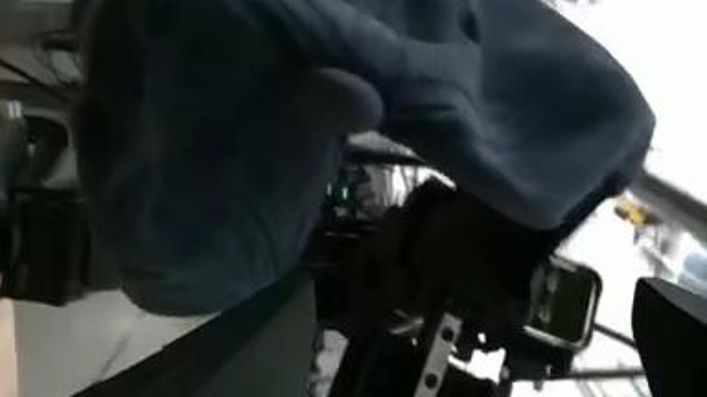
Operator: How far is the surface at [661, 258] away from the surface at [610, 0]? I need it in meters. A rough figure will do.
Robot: 1.66 meters
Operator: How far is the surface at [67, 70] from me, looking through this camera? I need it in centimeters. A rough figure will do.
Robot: 254 centimeters
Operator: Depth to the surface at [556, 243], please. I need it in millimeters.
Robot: 222 millimeters
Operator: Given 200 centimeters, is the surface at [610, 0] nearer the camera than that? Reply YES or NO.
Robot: NO
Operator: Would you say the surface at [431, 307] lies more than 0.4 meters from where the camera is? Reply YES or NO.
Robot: NO
